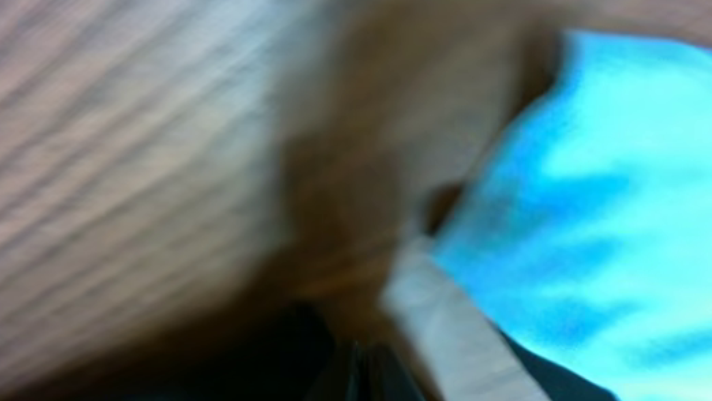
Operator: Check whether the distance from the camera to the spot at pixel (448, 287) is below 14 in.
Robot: yes
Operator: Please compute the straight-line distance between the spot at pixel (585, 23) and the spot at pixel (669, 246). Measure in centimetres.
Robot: about 6.5 cm
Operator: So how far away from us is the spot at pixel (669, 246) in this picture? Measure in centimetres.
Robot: about 12.1 cm
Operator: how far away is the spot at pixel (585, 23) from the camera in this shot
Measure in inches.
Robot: about 4.2 in
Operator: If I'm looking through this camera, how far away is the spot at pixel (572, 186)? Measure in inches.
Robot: about 4.6 in
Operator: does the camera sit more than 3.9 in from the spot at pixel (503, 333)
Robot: yes
